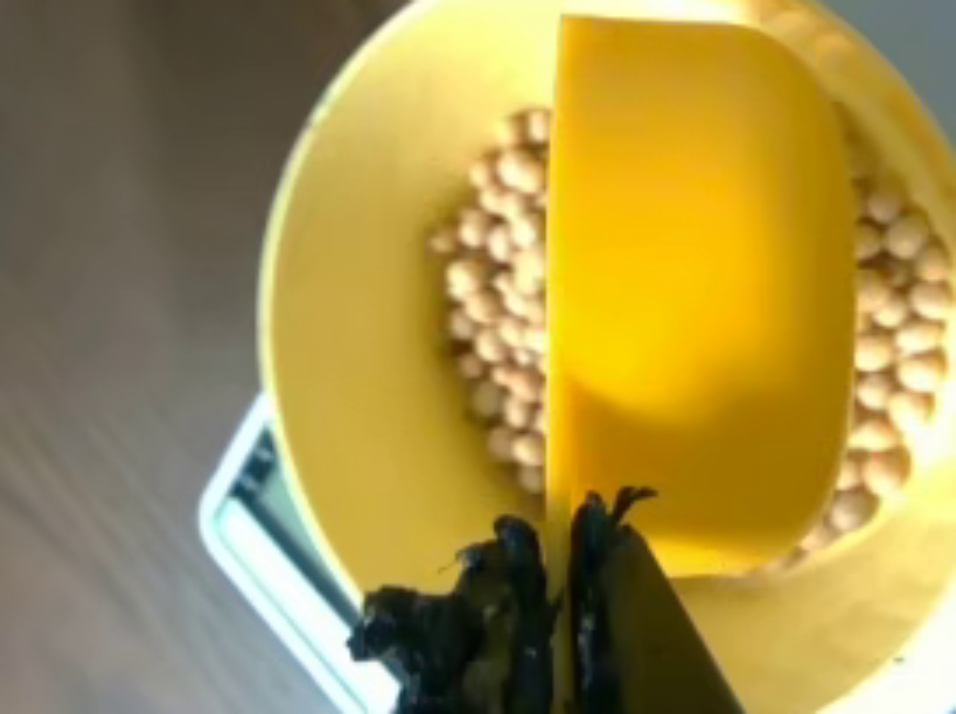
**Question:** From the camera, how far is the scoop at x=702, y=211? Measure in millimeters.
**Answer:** 118

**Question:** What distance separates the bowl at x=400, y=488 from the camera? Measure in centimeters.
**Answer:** 20.0

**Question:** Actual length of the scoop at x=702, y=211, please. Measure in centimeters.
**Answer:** 6.0

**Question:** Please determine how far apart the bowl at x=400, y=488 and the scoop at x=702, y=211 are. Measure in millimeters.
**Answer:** 104

